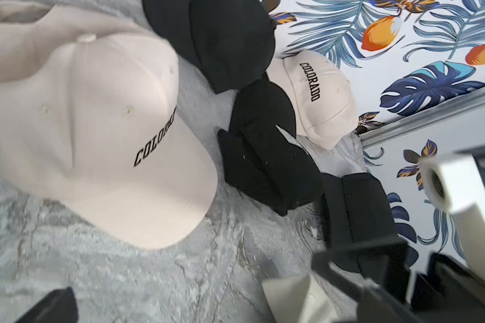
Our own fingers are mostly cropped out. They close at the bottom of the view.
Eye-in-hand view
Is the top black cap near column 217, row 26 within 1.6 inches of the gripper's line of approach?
Yes.

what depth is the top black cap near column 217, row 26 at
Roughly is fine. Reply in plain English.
Approximately 18 inches.

